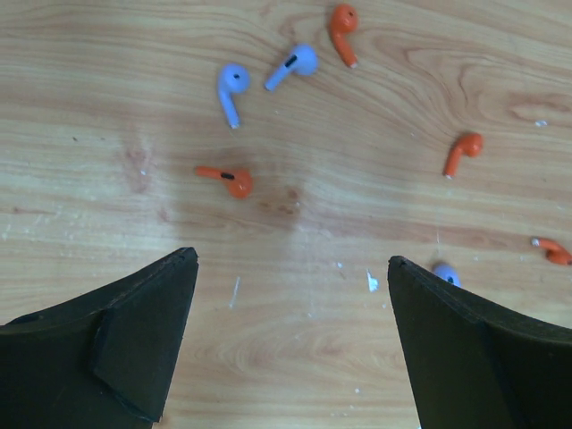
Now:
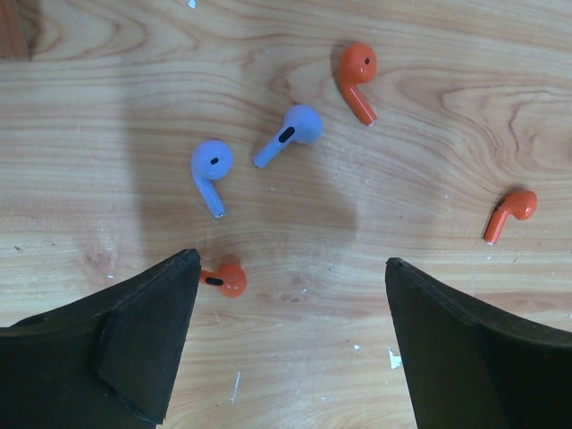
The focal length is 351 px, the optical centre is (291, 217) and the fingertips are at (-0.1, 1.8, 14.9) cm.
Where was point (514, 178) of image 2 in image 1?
[465, 125]
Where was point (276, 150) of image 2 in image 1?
[283, 75]
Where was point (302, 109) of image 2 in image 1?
[303, 46]
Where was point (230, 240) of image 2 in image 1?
[241, 151]
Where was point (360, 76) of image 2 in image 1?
[346, 25]
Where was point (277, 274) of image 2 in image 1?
[276, 186]
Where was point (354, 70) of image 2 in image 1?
[341, 21]
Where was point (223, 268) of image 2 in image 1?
[235, 170]
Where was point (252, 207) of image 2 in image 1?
[260, 125]
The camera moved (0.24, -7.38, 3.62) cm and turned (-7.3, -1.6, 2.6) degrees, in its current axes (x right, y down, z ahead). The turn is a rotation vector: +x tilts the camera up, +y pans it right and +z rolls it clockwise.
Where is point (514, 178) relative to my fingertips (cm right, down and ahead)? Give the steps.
Match in image 1: (465, 125)
Lens distortion: small
Without the rotation = (465, 125) rotated by (7.3, 1.6, -2.6) degrees = (480, 65)
Shift in y = 65 − 178 = -113 px
Pixels from centre = 65 − 217 = -152 px
Depth = (focal length × move down − pixels from centre × move ahead) ÷ shift = (351 × (-7.38) − (-152) × 3.62) ÷ (-113) = (-2590.38 − (-550.24)) ÷ (-113) = -2040.14 ÷ (-113) = 18.1 cm
Right of the camera ≈ 11.7 cm
Down from the camera ≈ -2.1 cm
From the fingertips = (right, down, depth) − fingertips = (11.7, -2.1, 18.1) − (-0.1, 1.8, 14.9) = (11.8, -3.9, 3.2) cm
Would the fingertips close on that exact spot? no
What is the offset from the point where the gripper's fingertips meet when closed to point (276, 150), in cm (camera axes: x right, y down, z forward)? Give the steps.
Match in image 1: (283, 75)
Lens distortion: small
Without the rotation = (283, 75) rotated by (7.3, 1.6, -2.6) degrees = (285, 20)
Shift in y = 20 − 150 = -130 px
Pixels from centre = 20 − 217 = -197 px
Depth = (focal length × move down − pixels from centre × move ahead) ÷ shift = (351 × (-7.38) − (-197) × 3.62) ÷ (-130) = (-2590.38 − (-713.14)) ÷ (-130) = -1877.24 ÷ (-130) = 14.4 cm
Right of the camera = (x − centre x) × depth ÷ focal length = (276 − 291) × 14.4 ÷ 351 = -0.6 cm
Down from the camera = (y − centre y) × depth ÷ focal length = (150 − 217) × 14.4 ÷ 351 = -2.7 cm
From the fingertips = (right, down, depth) − fingertips = (-0.6, -2.7, 14.4) − (-0.1, 1.8, 14.9) = (-0.5, -4.5, -0.5) cm
Would the fingertips close on that exact spot? no
